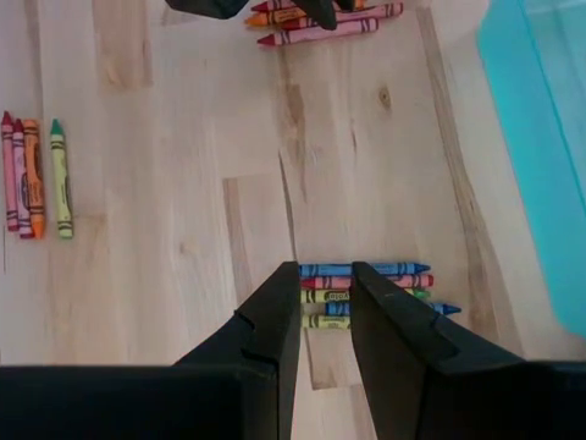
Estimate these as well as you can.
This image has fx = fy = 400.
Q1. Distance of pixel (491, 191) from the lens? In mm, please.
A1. 282 millimetres

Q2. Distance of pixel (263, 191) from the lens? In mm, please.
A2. 288 millimetres

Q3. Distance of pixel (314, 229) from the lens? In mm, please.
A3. 283 millimetres

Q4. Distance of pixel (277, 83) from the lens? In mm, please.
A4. 298 millimetres

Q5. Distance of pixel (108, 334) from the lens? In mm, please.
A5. 278 millimetres

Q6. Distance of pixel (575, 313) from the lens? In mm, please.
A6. 245 millimetres

